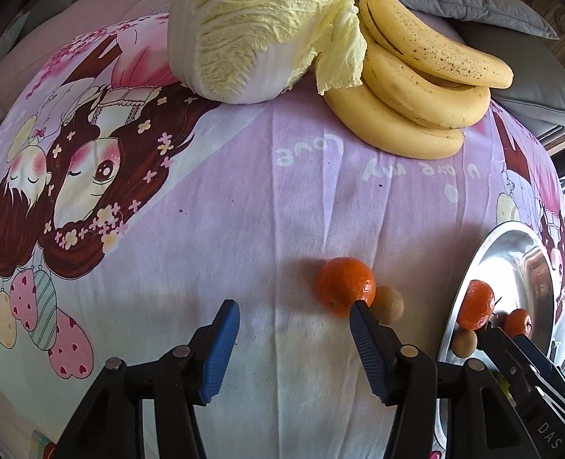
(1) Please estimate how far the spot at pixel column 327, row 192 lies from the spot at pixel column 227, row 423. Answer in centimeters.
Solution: 17.9 cm
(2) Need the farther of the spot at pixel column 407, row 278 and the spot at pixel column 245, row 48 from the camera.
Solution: the spot at pixel column 407, row 278
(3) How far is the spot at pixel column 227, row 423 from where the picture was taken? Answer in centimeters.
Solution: 12.2 cm
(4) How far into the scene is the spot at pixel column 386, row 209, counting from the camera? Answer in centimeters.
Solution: 16.8 cm
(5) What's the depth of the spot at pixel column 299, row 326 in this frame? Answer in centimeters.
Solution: 14.5 cm
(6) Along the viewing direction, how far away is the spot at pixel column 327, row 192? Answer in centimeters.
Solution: 16.6 cm
